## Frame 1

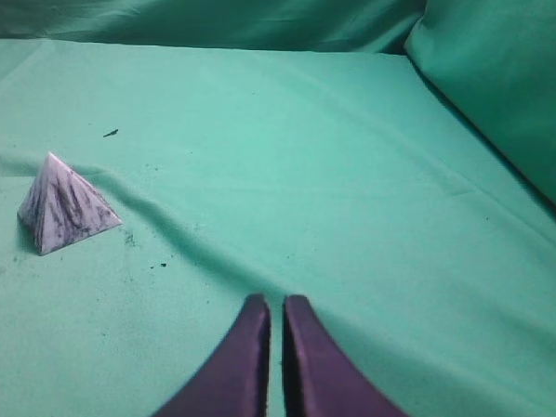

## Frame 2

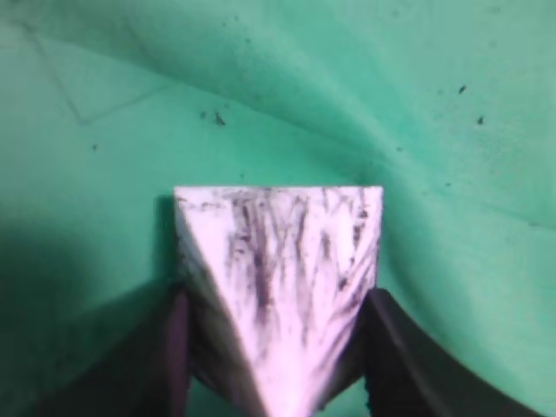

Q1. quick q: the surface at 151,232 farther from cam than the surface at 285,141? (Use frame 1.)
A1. no

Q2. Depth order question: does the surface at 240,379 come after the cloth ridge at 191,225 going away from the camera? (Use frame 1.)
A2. no

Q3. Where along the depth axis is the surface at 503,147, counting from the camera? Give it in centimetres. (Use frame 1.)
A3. 45.4 cm

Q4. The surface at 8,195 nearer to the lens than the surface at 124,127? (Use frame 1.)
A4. yes

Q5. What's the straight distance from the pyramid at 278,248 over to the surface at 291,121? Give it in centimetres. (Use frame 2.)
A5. 4.6 cm

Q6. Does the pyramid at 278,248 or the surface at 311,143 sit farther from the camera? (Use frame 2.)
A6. the surface at 311,143

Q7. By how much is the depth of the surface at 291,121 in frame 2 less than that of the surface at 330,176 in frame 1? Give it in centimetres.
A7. 28.5 cm

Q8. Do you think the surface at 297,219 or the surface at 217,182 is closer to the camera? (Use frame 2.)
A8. the surface at 297,219

